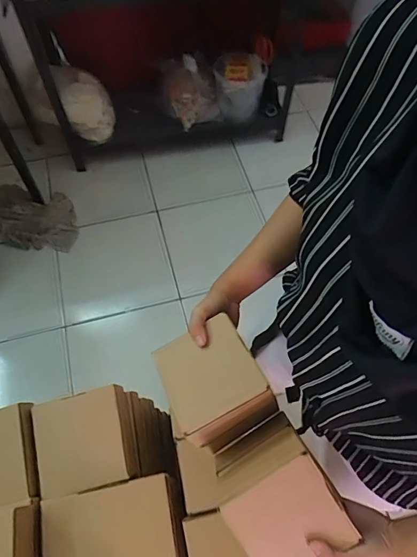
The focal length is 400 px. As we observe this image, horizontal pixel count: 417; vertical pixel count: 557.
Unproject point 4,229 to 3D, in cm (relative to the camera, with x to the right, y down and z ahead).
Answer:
(-79.5, -19.1, 154.9)

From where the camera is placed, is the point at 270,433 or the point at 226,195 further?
the point at 226,195

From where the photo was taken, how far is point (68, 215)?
65.86 inches

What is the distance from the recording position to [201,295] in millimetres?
1519

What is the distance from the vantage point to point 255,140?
5.945 feet

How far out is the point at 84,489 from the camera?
680mm

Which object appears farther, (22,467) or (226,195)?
(226,195)

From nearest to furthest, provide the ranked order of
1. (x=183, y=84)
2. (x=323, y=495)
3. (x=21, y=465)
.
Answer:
(x=323, y=495)
(x=21, y=465)
(x=183, y=84)

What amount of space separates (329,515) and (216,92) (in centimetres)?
160.5

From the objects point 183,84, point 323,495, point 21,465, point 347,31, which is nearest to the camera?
point 323,495

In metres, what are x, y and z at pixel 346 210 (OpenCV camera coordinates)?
(0.096, -0.047, 0.277)

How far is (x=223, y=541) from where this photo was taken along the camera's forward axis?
60.3 cm

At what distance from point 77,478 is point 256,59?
162.4 cm

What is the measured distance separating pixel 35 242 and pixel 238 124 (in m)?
0.993

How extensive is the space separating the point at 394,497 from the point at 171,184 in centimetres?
145.9

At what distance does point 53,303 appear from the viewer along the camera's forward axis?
157.8cm

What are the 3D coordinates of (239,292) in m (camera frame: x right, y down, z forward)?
(0.041, 0.019, 0.527)

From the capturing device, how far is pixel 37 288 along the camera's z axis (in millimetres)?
1558

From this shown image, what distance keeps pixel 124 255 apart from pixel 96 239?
132mm

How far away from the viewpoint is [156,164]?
1734 mm

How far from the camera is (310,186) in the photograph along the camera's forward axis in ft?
1.103

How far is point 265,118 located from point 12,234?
1178mm

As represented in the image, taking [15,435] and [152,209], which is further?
[152,209]
